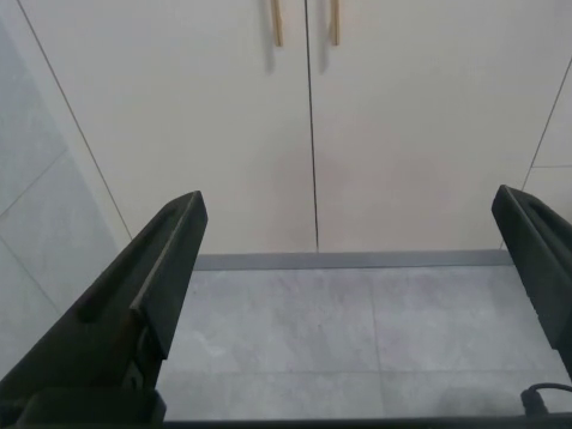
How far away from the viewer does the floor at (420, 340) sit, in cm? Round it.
84
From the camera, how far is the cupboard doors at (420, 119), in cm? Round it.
66
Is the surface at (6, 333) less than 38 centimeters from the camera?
no
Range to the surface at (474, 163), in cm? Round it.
72
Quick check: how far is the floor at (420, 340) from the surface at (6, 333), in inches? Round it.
29
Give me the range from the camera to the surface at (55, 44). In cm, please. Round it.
62
